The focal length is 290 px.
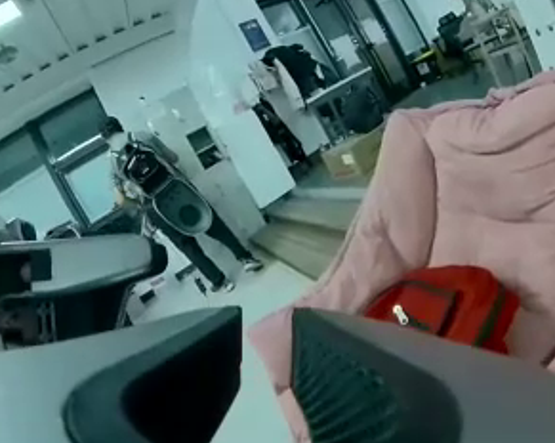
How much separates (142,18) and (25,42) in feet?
4.249

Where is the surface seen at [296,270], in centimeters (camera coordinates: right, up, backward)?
(13.6, -34.8, -206.4)

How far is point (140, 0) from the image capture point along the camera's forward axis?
2.197 m

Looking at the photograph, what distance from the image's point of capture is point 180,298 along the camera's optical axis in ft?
8.584

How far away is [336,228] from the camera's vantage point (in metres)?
1.971

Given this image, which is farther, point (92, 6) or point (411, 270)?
point (92, 6)

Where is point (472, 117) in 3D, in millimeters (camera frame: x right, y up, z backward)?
(367, 182, -458)

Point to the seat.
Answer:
(544, 167)

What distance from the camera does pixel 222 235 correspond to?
2.479m

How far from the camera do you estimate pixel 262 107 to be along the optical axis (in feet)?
10.187

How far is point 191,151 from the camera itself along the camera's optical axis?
9.025ft

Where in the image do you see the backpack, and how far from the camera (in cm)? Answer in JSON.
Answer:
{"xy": [451, 310], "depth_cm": 42.3}

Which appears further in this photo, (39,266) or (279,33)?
(279,33)

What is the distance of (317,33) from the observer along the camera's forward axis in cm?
377.1

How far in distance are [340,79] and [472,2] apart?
2401mm

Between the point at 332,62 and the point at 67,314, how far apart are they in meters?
4.575

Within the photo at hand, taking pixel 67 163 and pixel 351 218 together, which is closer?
pixel 351 218

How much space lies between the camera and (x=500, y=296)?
1.219ft

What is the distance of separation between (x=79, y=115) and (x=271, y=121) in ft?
7.673
